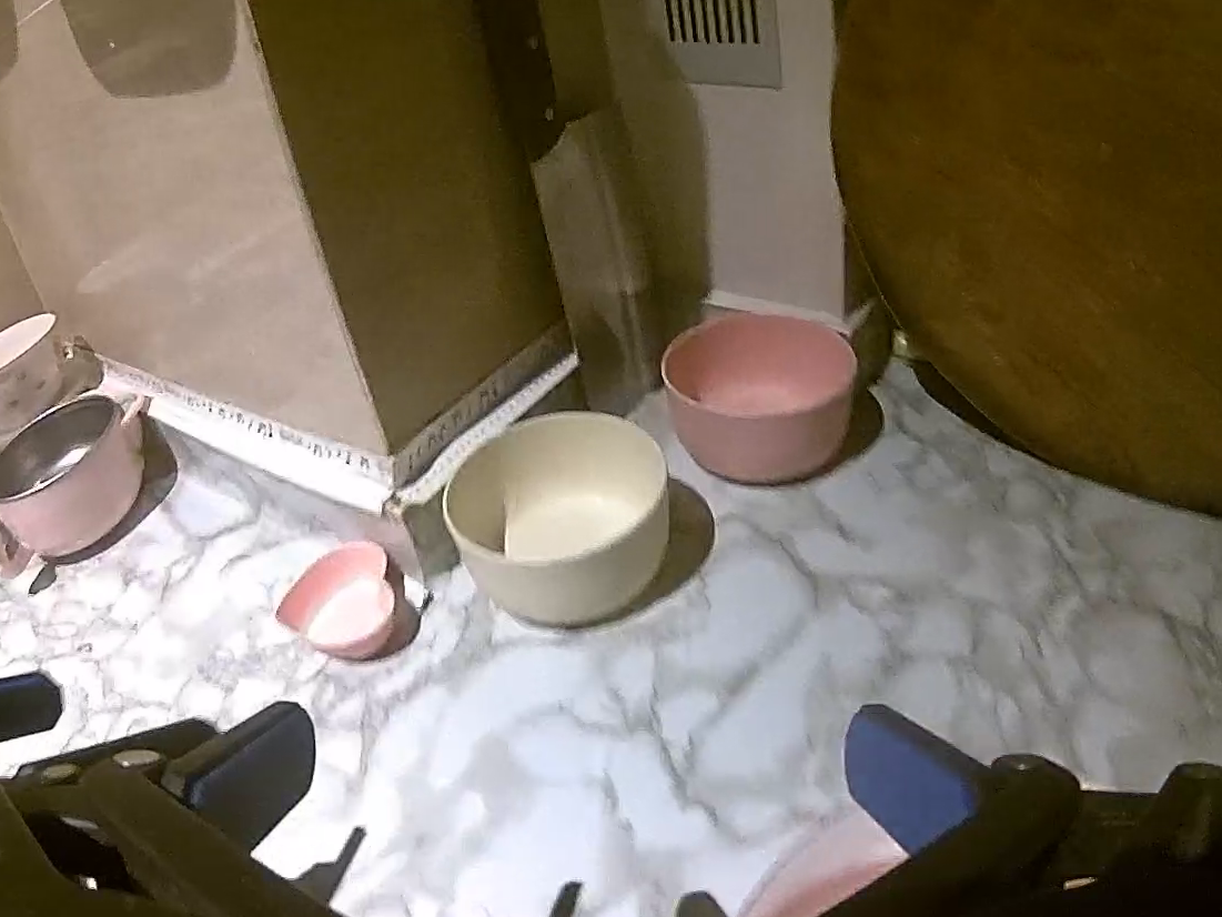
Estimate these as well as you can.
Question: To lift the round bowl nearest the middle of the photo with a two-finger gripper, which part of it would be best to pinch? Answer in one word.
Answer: Rim

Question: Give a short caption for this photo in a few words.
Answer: Bowls and cups on a marbled surface

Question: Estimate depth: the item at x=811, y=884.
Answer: approx. 264 mm

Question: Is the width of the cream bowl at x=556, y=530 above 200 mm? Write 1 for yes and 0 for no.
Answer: 0

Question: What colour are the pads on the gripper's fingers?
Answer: The gripper's finger pads are dark blue.

